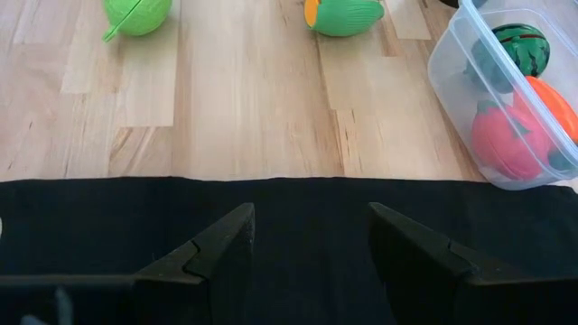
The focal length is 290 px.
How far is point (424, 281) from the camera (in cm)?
7.1
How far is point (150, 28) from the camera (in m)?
0.268
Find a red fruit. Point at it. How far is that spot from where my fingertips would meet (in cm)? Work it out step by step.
Where the fingertips would meet: at (316, 214), depth ≈ 10.9 cm
Red fruit: at (500, 149), depth ≈ 23.6 cm
Ahead = object depth − fingertip depth = 23.6 − 10.9 = 12.7 cm
Right of the fingertips ≈ 16.3 cm
Down from the fingertips ≈ -3.1 cm
Distance = √(ahead² + right² + down²) = √(12.7² + 16.3² + (-3.1)²) = 20.9 cm
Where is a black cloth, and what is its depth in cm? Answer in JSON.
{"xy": [95, 226], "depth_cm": 18.4}
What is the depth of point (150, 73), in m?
0.260
